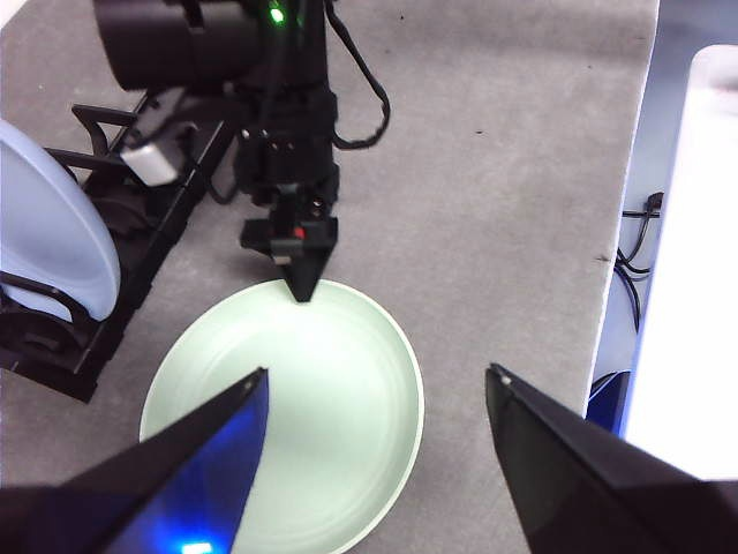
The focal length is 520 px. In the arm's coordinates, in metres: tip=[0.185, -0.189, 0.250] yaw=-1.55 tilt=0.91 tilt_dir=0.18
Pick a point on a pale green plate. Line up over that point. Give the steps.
Pale green plate: pixel (288, 416)
Spot straight below the gripper: (458, 510)
Gap right in the image ≈ -0.118 m
Gap up in the image ≈ 0.066 m
Image right, in the arm's axes = (cos(yaw), sin(yaw)) = (cos(-1.55), sin(-1.55)) = (0.021, -1.000)
Image up, in the arm's axes = (-sin(yaw), cos(yaw)) = (1.000, 0.021)
Move = gap right × image right + gap up × image up = -0.118 × (0.021, -1.000) + 0.066 × (1.000, 0.021) = (0.064, 0.119) m
Target = tip + move = (0.185, -0.189) + (0.064, 0.119) = (0.249, -0.070) m
Distance to move = √(0.064² + 0.119²) = 0.135 m
Lined up to begin with (within 0.02 m)? 0.135 ≥ 0.02, so no
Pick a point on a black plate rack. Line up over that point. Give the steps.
Black plate rack: pixel (68, 335)
Spot straight below the gripper: (458, 510)
Gap right in the image ≈ -0.298 m
Gap up in the image ≈ 0.136 m
Image right, in the arm's axes = (cos(yaw), sin(yaw)) = (cos(-1.55), sin(-1.55)) = (0.021, -1.000)
Image up, in the arm's axes = (-sin(yaw), cos(yaw)) = (1.000, 0.021)
Move = gap right × image right + gap up × image up = -0.298 × (0.021, -1.000) + 0.136 × (1.000, 0.021) = (0.130, 0.301) m
Target = tip + move = (0.185, -0.189) + (0.130, 0.301) = (0.315, 0.112) m
Distance to move = √(0.130² + 0.301²) = 0.328 m
Lined up to begin with (within 0.02 m)? 0.328 ≥ 0.02, so no
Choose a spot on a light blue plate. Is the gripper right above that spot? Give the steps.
Light blue plate: pixel (46, 231)
Spot straight below the gripper: (458, 510)
Gap right in the image ≈ -0.289 m
Gap up in the image ≈ 0.195 m
Image right, in the arm's axes = (cos(yaw), sin(yaw)) = (cos(-1.55), sin(-1.55)) = (0.021, -1.000)
Image up, in the arm's axes = (-sin(yaw), cos(yaw)) = (1.000, 0.021)
Move = gap right × image right + gap up × image up = -0.289 × (0.021, -1.000) + 0.195 × (1.000, 0.021) = (0.189, 0.293) m
Target = tip + move = (0.185, -0.189) + (0.189, 0.293) = (0.374, 0.104) m
Distance to move = √(0.189² + 0.293²) = 0.349 m
Lined up (within 0.02 m)? 0.349 ≥ 0.02, so no
